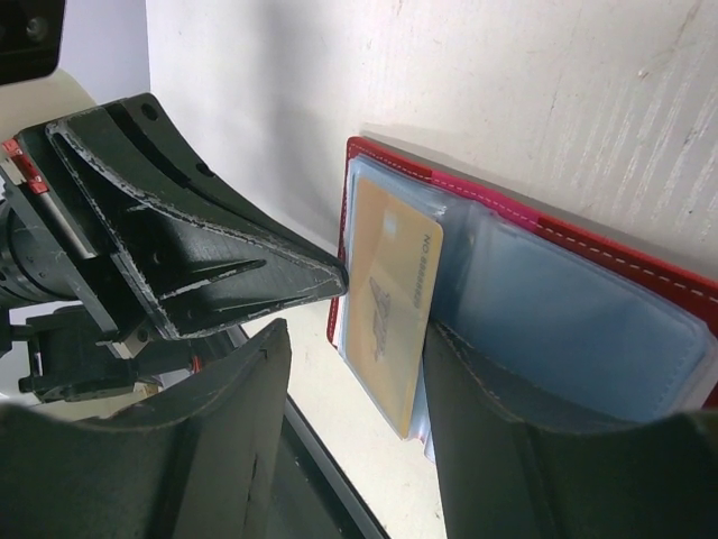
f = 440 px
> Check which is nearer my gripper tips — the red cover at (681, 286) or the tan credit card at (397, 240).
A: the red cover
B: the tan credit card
B: the tan credit card
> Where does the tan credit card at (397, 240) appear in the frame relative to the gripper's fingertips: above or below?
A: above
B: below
A: above
